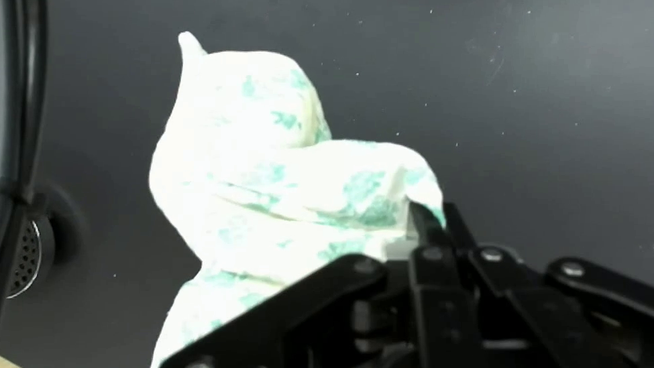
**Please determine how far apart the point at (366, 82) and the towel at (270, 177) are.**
8.9 inches.

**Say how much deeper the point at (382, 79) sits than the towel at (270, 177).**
8.0 inches.

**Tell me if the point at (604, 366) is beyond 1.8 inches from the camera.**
Yes.

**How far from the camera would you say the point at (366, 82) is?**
15.1 inches.

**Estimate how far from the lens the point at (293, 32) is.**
15.5 inches.

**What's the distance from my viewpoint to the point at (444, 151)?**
14.7 inches.

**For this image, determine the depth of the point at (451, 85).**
14.5 inches.

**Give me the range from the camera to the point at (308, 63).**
15.5 inches.

